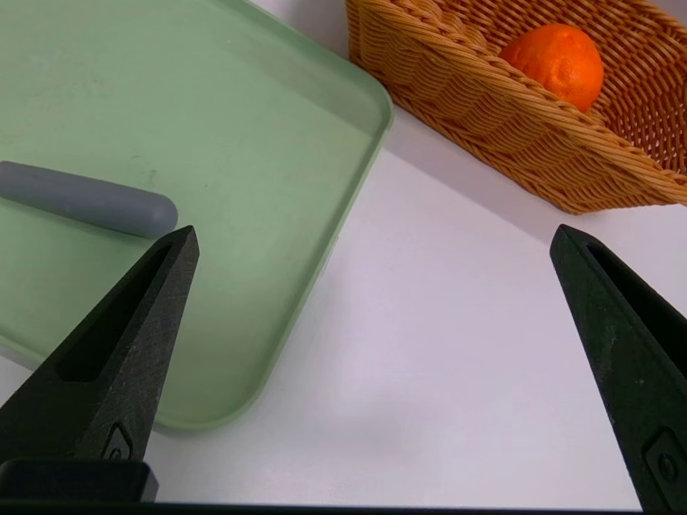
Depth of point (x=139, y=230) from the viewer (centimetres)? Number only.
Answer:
23
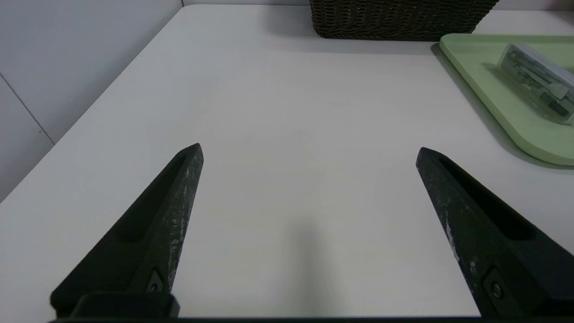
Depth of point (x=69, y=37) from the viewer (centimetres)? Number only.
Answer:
29
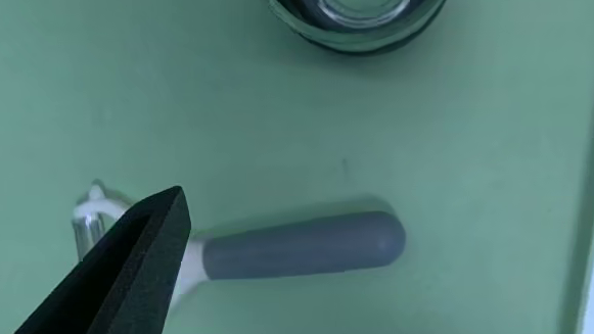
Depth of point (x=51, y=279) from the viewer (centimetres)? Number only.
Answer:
32
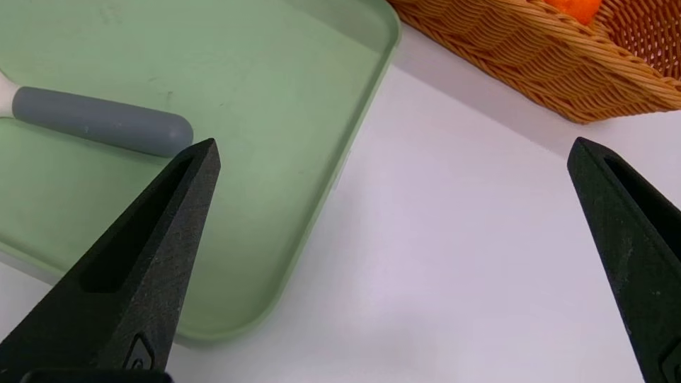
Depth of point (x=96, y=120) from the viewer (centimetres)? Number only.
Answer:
23
